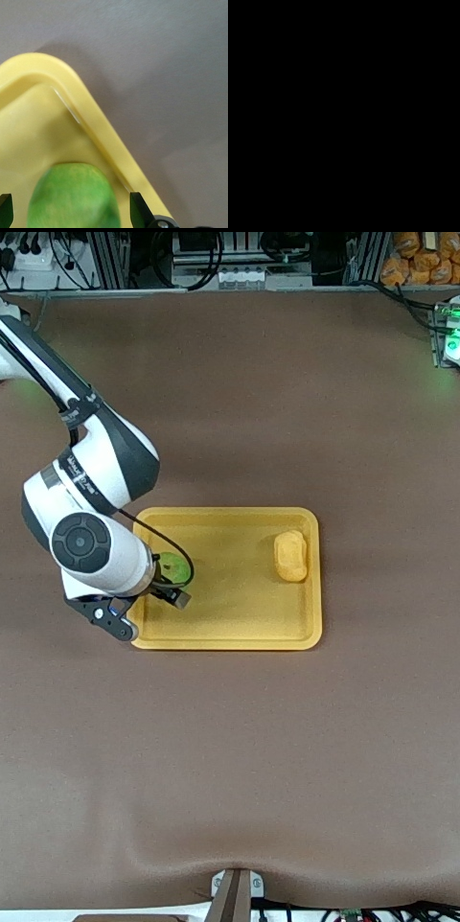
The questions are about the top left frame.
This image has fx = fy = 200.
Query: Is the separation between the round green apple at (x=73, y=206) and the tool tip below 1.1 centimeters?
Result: no
